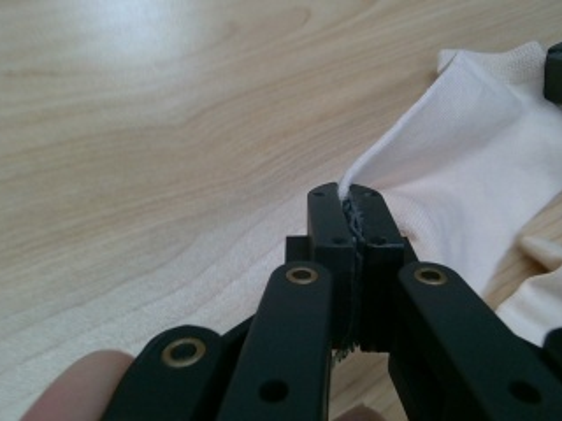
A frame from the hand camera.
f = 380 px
Q1. Does the spot at (88, 83) appear deeper in the image than the spot at (20, 355)?
A1. yes

Q2. Does the spot at (151, 304) appear deeper in the image than the spot at (220, 167)?
A2. no

Q3. Does the spot at (86, 48) appear deeper in the image than the spot at (548, 286)?
A3. yes

Q4. Checking: how far is the spot at (190, 307) from my camera right now, in inches?
A4. approx. 4.9 inches

